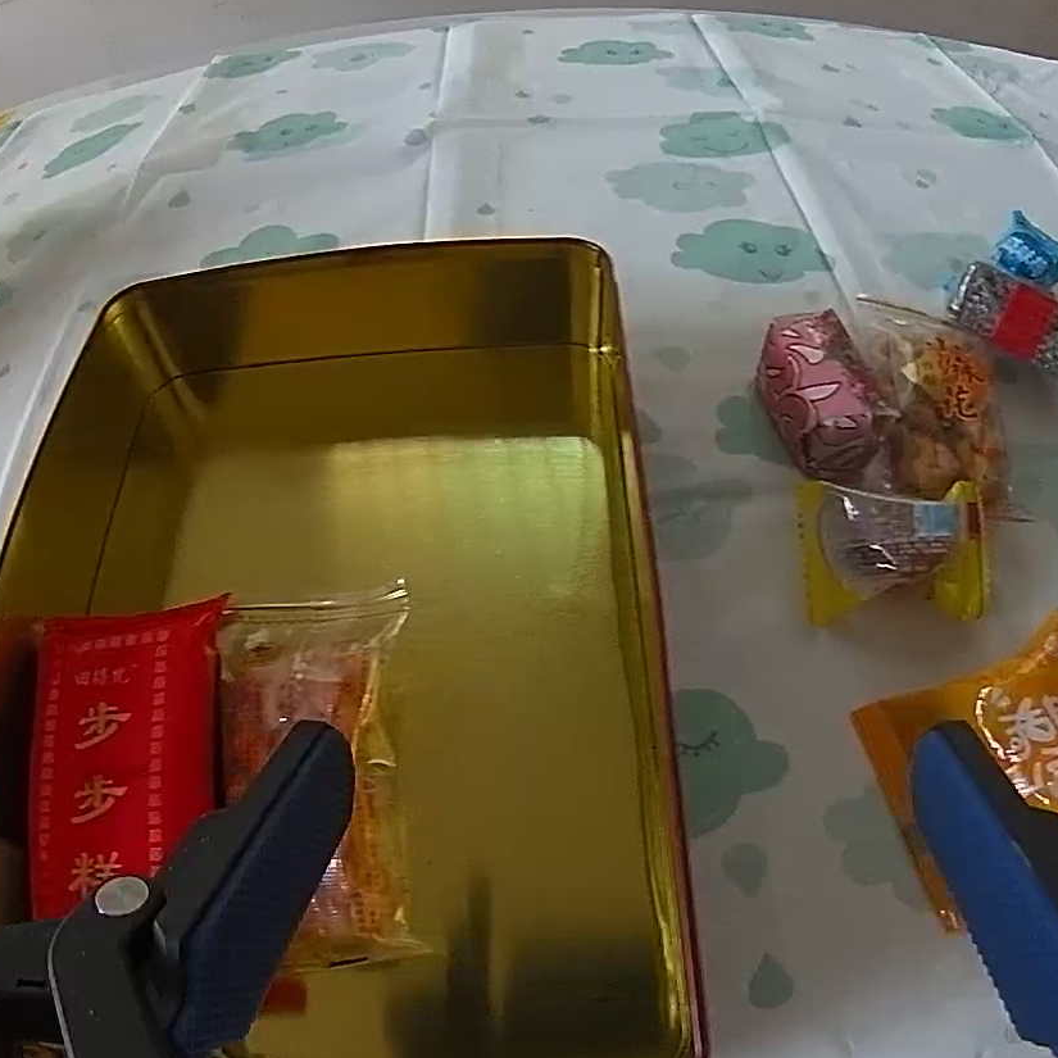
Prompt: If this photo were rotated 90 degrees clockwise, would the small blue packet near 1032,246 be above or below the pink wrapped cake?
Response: Below

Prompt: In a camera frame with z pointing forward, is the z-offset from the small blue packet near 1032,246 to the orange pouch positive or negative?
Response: Negative

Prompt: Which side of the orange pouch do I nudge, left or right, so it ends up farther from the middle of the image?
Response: Left

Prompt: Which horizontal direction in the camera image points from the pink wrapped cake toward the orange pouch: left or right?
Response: Right

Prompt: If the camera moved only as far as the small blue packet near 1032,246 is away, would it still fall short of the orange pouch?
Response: No

